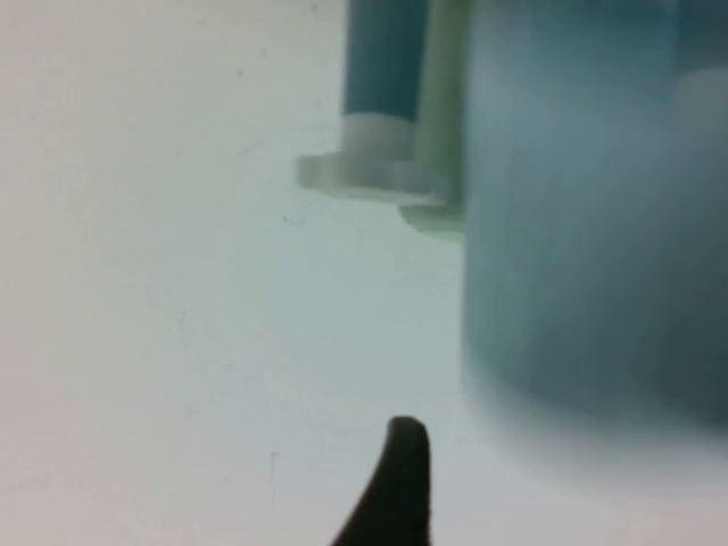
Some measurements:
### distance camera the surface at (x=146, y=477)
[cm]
I'd say 27.1 centimeters.

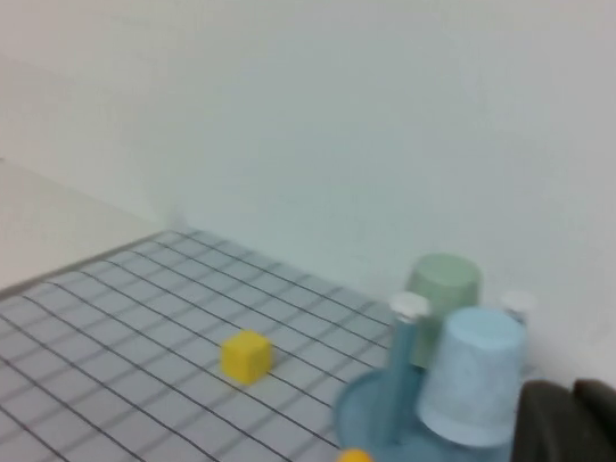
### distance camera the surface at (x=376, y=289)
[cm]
I'd say 72.4 centimeters.

